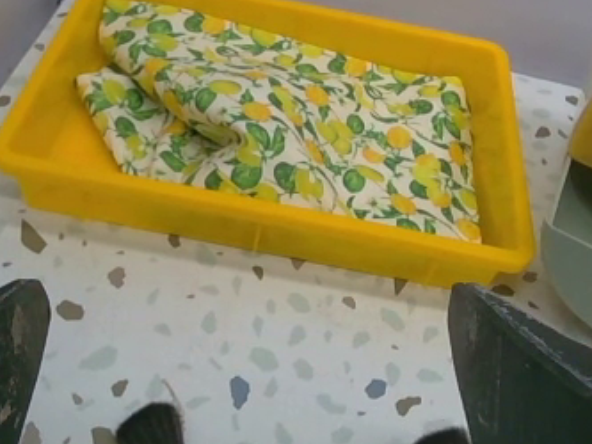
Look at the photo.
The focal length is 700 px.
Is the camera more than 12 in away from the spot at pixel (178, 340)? Yep
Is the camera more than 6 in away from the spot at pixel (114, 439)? Yep
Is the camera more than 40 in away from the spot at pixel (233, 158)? Nope
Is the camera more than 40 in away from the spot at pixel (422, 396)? Nope
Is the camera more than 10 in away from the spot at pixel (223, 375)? Yep
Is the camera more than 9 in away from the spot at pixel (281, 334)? Yep
